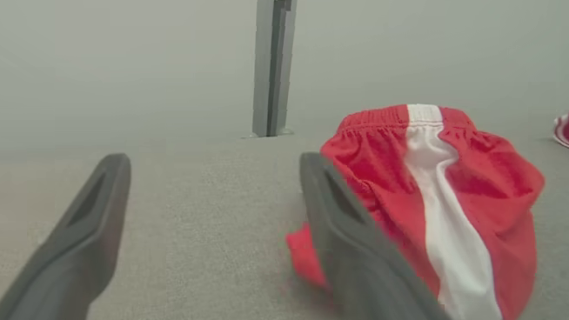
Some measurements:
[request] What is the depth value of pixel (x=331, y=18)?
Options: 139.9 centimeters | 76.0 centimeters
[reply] 76.0 centimeters
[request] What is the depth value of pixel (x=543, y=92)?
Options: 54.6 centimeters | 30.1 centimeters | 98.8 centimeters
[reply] 98.8 centimeters
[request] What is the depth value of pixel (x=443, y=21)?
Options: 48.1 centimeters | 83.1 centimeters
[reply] 83.1 centimeters
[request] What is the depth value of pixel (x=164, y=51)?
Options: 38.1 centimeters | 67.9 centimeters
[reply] 67.9 centimeters
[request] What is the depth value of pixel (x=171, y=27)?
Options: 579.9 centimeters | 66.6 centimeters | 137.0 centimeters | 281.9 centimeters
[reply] 66.6 centimeters
